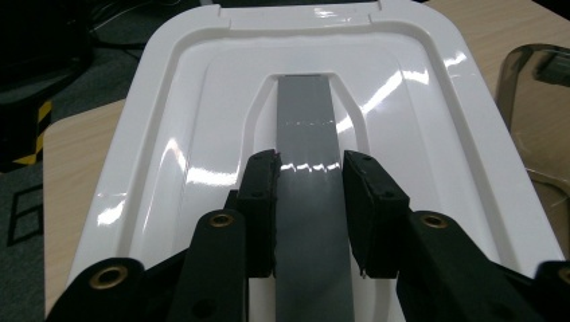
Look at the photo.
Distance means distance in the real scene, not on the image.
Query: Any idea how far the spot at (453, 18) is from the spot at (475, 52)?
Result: 3.7 inches
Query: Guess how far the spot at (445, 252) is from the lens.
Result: 2.4 inches
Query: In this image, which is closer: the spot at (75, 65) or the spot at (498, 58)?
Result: the spot at (498, 58)
